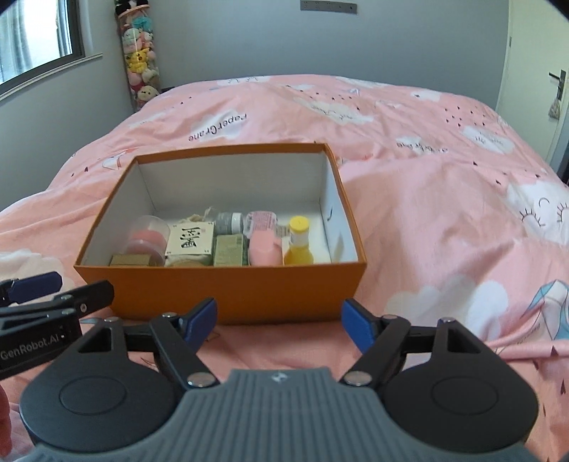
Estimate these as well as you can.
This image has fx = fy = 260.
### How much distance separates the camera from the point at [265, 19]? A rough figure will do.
1.5 metres

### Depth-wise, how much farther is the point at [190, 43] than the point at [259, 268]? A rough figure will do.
1.4 metres

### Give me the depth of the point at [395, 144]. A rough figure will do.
0.6 metres

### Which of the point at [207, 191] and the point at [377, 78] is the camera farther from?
the point at [377, 78]

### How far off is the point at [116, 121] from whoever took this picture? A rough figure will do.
1.7 metres

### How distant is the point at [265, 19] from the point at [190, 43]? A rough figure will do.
0.6 metres

